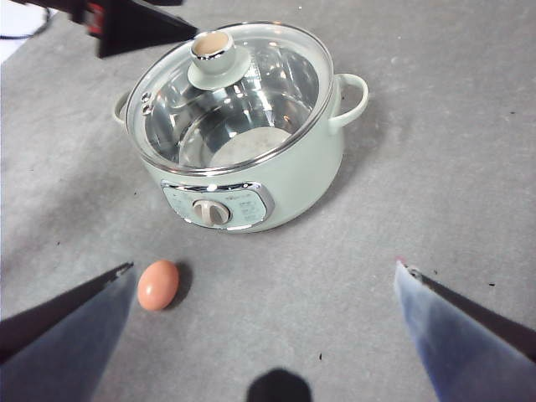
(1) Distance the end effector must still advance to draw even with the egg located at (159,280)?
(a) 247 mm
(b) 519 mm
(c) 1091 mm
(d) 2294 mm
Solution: (a)
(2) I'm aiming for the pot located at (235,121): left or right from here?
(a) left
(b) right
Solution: (a)
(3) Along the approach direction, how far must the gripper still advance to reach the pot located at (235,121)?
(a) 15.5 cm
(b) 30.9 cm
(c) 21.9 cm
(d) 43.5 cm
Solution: (d)
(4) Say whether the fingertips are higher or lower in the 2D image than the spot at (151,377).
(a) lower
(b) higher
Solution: (b)
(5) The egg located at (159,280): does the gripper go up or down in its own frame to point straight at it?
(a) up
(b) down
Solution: (b)
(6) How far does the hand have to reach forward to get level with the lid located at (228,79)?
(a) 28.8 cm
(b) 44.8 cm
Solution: (a)
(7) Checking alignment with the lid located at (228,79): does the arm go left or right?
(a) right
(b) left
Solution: (b)
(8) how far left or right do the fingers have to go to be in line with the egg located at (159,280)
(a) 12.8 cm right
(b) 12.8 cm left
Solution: (b)
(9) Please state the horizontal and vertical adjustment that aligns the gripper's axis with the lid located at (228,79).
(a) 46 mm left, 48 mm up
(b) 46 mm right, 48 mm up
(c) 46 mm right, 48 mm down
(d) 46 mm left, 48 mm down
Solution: (a)
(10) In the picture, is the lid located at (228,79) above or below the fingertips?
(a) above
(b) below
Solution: (a)
